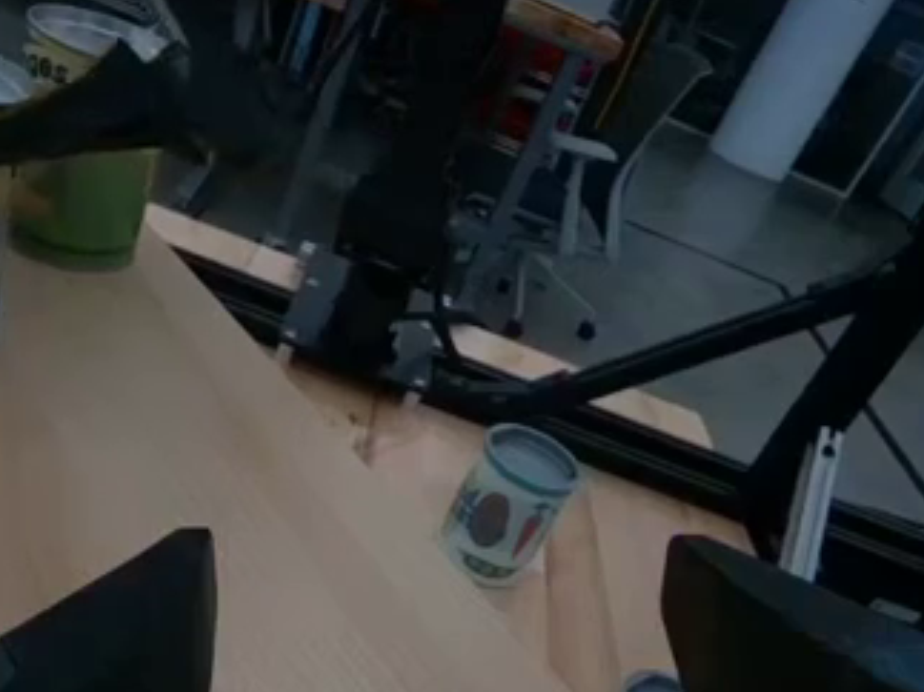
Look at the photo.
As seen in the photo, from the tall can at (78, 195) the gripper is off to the right.
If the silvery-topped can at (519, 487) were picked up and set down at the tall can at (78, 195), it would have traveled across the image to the left.
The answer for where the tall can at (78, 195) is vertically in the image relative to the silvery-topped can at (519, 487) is up.
